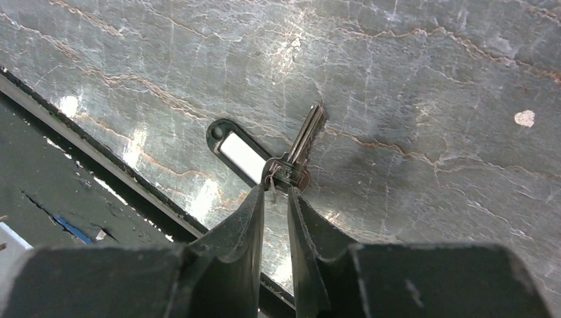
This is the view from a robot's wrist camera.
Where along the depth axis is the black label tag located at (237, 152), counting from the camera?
16 cm
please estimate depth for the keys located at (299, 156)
14 cm
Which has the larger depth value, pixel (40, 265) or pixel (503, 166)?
Pixel (503, 166)
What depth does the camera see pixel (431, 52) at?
11 cm
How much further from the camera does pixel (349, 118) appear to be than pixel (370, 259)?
10 cm
